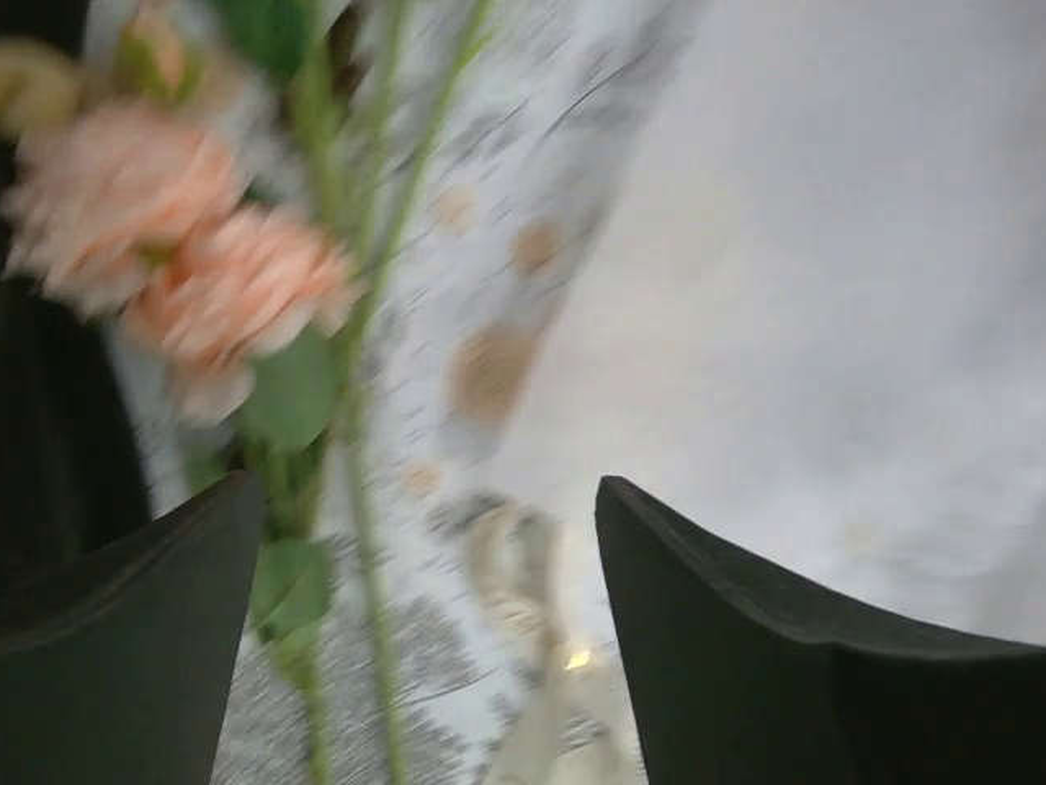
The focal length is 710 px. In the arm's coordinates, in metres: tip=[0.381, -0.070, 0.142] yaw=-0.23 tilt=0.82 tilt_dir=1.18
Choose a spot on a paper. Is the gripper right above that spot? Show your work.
Paper: pixel (835, 355)
Where the gripper would land: (381, 424)
Offset right in the picture ≈ 0.201 m
Offset up in the picture ≈ 0.029 m
Picture right, in the arm's axes = (cos(yaw), sin(yaw)) = (cos(-0.23), sin(-0.23)) = (0.974, -0.228)
Picture up, in the arm's axes = (-sin(yaw), cos(yaw)) = (0.228, 0.974)
Move = offset right * picture right + offset up * picture up = 0.201 * (0.974, -0.228) + 0.029 * (0.228, 0.974) = (0.202, -0.018) m
New position = tip + move = (0.381, -0.070) + (0.202, -0.018) = (0.583, -0.088) m
Distance to move = sqrt(0.202^2 + (-0.018)^2) = 0.203 m
Lined up (within 0.02 m)? 0.203 >= 0.02, so no
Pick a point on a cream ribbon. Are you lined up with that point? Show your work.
Cream ribbon: pixel (518, 584)
Where the gripper would land: (381, 424)
Offset right in the picture ≈ 0.058 m
Offset up in the picture ≈ -0.069 m
Picture right, in the arm's axes = (cos(yaw), sin(yaw)) = (cos(-0.23), sin(-0.23)) = (0.974, -0.228)
Picture up, in the arm's axes = (-sin(yaw), cos(yaw)) = (0.228, 0.974)
Move = offset right * picture right + offset up * picture up = 0.058 * (0.974, -0.228) + (-0.069) * (0.228, 0.974) = (0.041, -0.080) m
New position = tip + move = (0.381, -0.070) + (0.041, -0.080) = (0.422, -0.150) m
Distance to move = sqrt(0.041^2 + (-0.080)^2) = 0.090 m
Lined up (within 0.02 m)? 0.090 >= 0.02, so no
